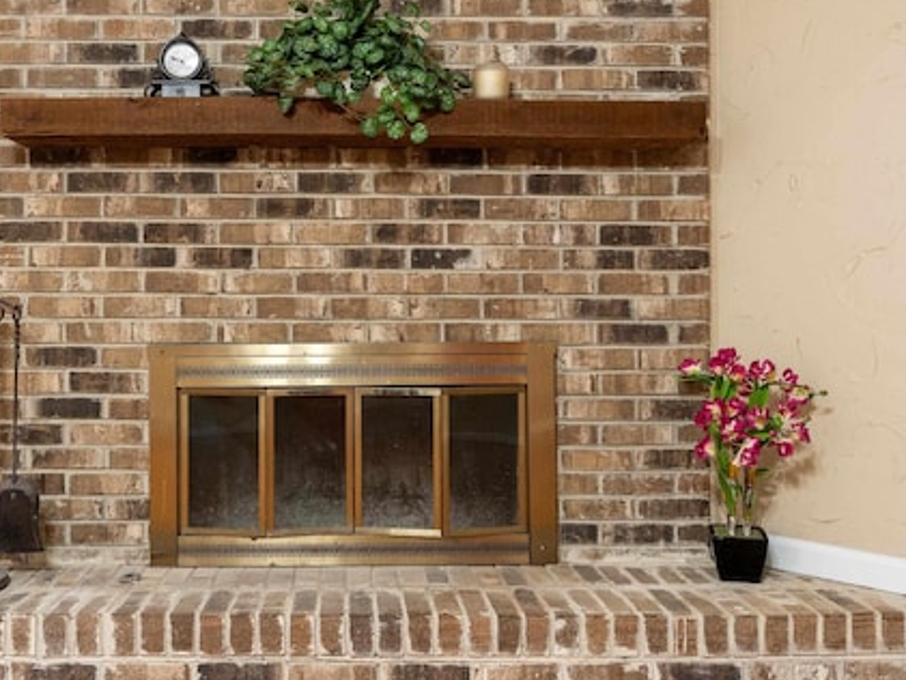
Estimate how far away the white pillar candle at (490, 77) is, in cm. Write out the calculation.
Opposite edges: (491, 59), (492, 100)
Real span ≈ 11.0 cm
Span in the image = √((492 - 491)² + (100 - 59)²) = 41 px
Focal length ≈ 780 px
Depth = focal length × real span / span in the image = 780 × 11.0 / 41 = 209.3 cm
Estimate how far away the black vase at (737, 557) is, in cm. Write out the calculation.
Opposite edges: (707, 546), (768, 546)
Real span ≈ 15.8 cm
Span in the image = 768 - 707 = 61 px
Depth = focal length × real span / span in the image = 780 × 15.8 / 61 = 202.0 cm
